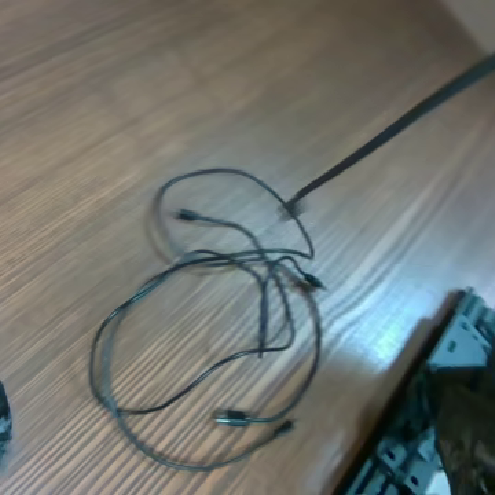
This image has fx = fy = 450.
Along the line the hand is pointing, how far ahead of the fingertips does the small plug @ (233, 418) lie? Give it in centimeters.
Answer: 22.7
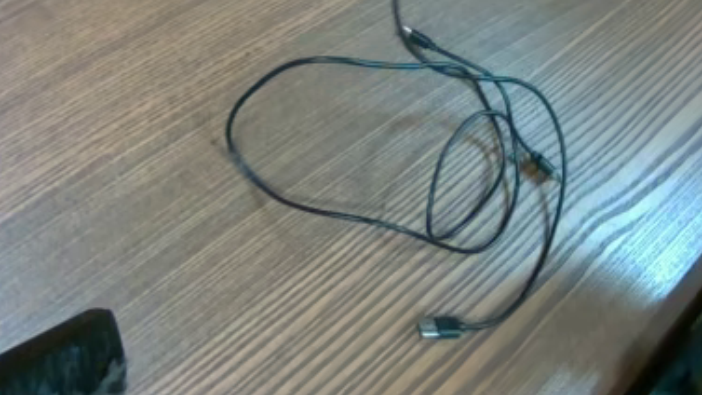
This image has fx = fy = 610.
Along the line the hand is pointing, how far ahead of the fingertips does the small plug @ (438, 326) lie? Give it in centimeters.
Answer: 23.6
